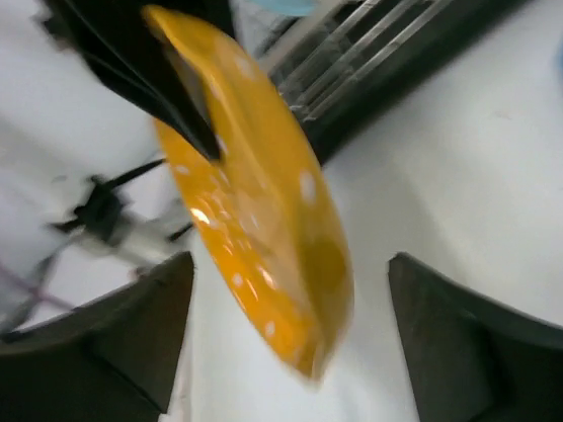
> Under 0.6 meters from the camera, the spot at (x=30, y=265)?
No
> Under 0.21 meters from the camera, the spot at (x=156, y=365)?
Yes
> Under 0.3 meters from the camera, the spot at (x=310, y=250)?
Yes
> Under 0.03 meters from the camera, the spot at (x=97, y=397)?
No
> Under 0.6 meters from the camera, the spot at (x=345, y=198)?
Yes
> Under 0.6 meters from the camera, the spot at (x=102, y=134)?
No
